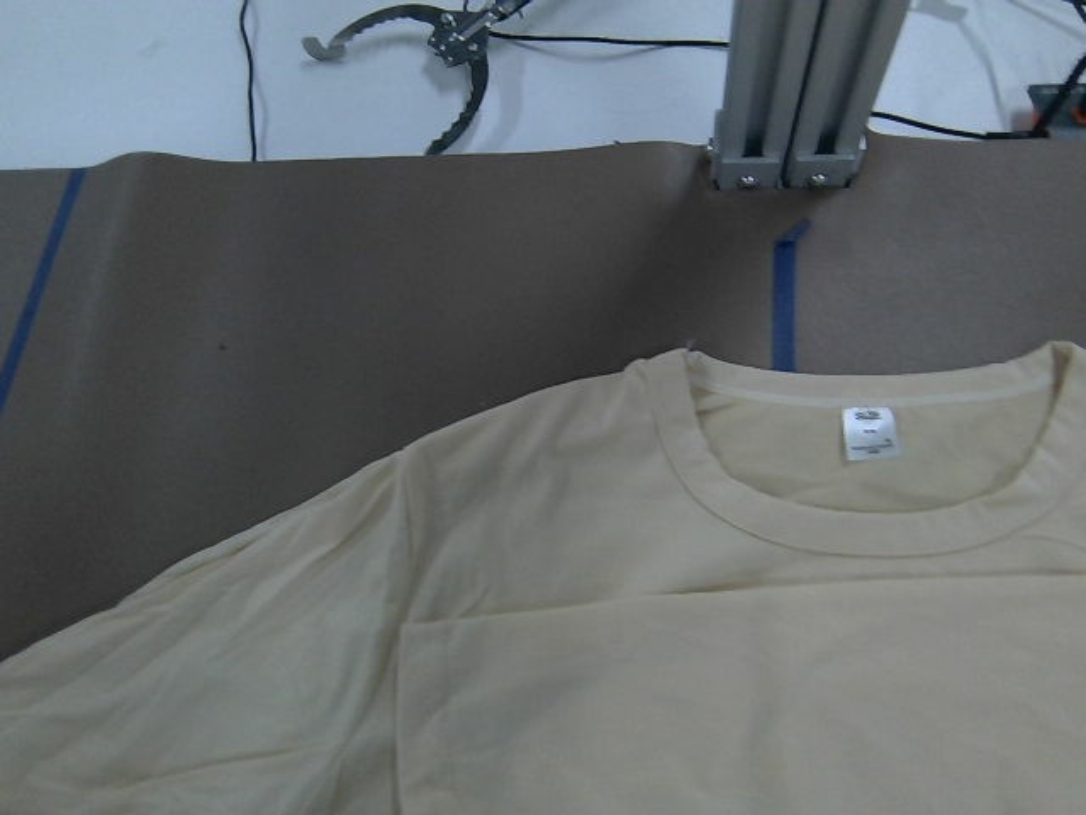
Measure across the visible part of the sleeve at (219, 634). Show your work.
Actual size ≈ 15.7 cm
Edge pixels: (56, 634), (396, 634)
Apparent size = 396 − 56 = 340 px
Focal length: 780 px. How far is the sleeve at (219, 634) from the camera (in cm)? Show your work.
Depth = focal length × actual size / apparent size = 780 × 15.7 / 340 = 36.0 cm
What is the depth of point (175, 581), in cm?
35.8
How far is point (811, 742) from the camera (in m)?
0.297
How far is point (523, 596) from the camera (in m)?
0.335
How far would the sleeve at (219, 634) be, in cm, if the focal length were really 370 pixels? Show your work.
Depth = focal length × actual size / apparent size = 370 × 15.7 / 340 = 17.1 cm
